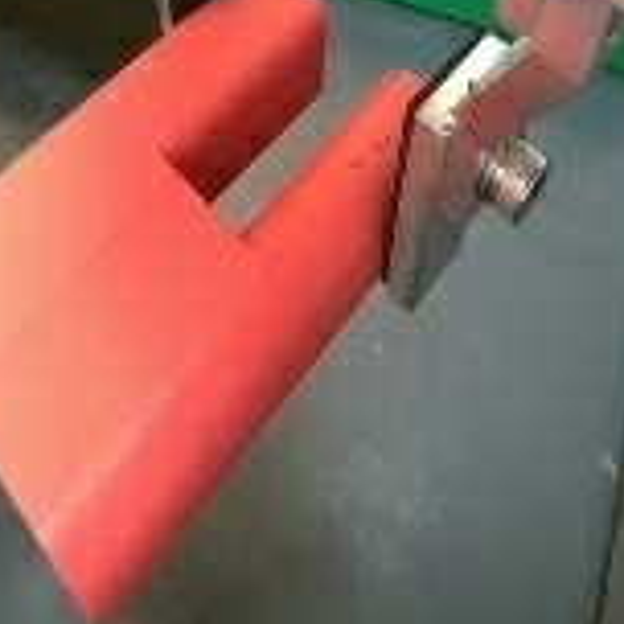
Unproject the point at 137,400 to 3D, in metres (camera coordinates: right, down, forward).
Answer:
(-0.030, 0.011, 0.109)

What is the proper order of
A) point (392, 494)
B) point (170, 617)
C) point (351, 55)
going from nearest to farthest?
point (170, 617) → point (392, 494) → point (351, 55)

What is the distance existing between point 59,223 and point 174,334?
0.030m

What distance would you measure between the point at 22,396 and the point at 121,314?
0.020 m

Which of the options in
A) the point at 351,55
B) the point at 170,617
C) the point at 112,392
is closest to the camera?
the point at 112,392

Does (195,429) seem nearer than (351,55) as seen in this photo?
Yes

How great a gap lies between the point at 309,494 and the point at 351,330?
0.052 m

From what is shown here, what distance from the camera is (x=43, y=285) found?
0.116 meters

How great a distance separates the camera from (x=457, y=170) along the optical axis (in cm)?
11.7

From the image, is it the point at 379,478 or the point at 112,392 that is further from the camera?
the point at 379,478

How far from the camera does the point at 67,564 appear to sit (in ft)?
0.328

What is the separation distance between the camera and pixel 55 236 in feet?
0.397

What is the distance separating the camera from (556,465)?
23.1cm

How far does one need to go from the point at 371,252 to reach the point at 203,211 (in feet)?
0.117

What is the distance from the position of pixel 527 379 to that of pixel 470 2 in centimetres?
15.2

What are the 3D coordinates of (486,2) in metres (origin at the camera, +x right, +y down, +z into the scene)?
(0.085, -0.114, 0.313)

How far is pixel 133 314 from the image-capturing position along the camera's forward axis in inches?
4.55

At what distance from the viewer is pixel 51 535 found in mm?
99

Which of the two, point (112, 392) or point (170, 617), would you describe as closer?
point (112, 392)

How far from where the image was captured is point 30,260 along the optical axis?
0.388 ft

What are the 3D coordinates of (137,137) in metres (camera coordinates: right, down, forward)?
(-0.037, -0.028, 0.133)

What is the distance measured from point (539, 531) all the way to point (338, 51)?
0.188m

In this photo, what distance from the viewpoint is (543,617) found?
21.0 centimetres
